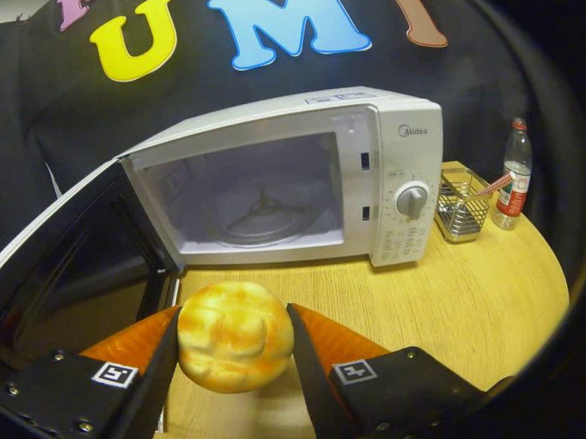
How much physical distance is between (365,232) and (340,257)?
7.9 cm

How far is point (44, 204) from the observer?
573mm

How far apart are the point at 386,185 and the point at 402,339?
0.202 m

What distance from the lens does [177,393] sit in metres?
0.195

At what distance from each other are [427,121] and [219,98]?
527 mm

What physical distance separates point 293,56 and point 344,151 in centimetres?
43.4

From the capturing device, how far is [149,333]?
9.2 cm

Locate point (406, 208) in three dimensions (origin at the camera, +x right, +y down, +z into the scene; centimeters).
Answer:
(13.1, -1.3, 26.1)

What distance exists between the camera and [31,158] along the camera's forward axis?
0.491 meters

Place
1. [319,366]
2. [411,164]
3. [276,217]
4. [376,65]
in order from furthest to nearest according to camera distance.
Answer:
1. [376,65]
2. [276,217]
3. [411,164]
4. [319,366]

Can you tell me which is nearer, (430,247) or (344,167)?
(344,167)

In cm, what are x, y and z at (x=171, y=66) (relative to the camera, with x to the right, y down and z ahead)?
(-29.1, -46.6, 47.1)

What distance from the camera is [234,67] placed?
491 mm

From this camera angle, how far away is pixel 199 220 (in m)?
0.421

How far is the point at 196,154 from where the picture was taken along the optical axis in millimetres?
225

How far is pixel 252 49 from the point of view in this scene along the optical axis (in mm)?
460

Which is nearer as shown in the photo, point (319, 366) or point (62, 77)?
point (319, 366)

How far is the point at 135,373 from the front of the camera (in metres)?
0.054

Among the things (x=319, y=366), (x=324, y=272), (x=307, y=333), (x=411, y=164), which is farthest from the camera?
(x=324, y=272)

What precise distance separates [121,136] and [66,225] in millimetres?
594

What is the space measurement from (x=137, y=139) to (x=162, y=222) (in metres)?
0.459

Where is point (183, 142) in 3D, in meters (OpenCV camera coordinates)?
(-0.104, -0.089, 0.215)

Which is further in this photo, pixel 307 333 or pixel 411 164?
pixel 411 164
